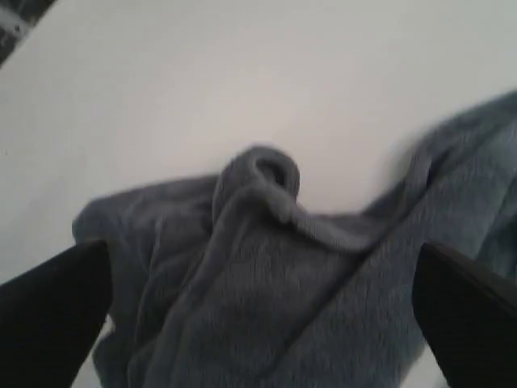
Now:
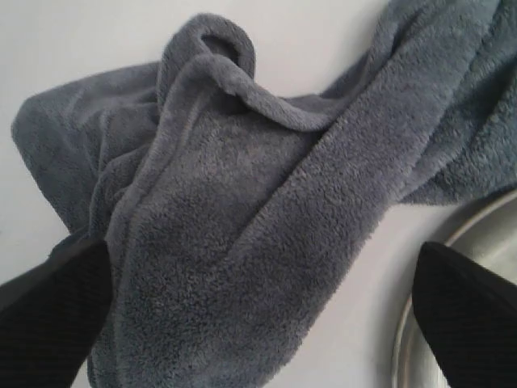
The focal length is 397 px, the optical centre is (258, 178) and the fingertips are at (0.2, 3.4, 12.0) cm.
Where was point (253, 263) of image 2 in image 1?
[301, 379]
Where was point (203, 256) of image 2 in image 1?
[252, 369]
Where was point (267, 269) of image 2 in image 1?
[316, 386]
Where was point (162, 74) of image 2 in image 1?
[218, 193]
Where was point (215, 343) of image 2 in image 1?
out of view
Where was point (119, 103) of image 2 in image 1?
[173, 209]
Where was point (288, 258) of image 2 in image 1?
[336, 377]
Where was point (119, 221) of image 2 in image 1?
[172, 326]
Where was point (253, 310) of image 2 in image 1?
out of view
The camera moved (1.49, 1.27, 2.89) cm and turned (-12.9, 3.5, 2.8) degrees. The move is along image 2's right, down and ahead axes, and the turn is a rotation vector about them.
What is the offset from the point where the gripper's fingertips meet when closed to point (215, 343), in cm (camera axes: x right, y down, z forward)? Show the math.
Same point in image 1: out of view, so can't triangulate
Depth by eye ≈ 20.7 cm
Right of the camera = (x − centre x) × depth ÷ focal length = (215 − 258) × 20.7 ÷ 397 = -2.2 cm
Down from the camera = (y − centre y) × depth ÷ focal length = (343 − 178) × 20.7 ÷ 397 = 8.6 cm
From the fingertips = (right, down, depth) − fingertips = (-2.2, 8.6, 20.7) − (0.2, 3.4, 12.0) = (-2.4, 5.2, 8.7) cm
Between the fingers? no
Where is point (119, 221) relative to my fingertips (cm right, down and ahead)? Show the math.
Same point in image 1: (172, 326)
Lens distortion: small
With the camera's turn undone = (172, 326) rotated by (12.9, -3.5, -2.8) degrees = (157, 236)
Parallax in x = 157 − 119 = 38 px
Pixels from centre = 157 − 258 = -101 px
Depth = (focal length × move right − pixels from centre × move ahead) ÷ parallax = (397 × 1.49 − (-101) × 2.89) ÷ 38 = (591.53 − (-291.89)) ÷ 38 = 883.42 ÷ 38 = 23.2 cm
Right of the camera ≈ -8.0 cm
Down from the camera ≈ 2.5 cm
From the fingertips = (right, down, depth) − fingertips = (-8.0, 2.5, 23.2) − (0.2, 3.4, 12.0) = (-8.2, -0.9, 11.2) cm
Between the fingers? no
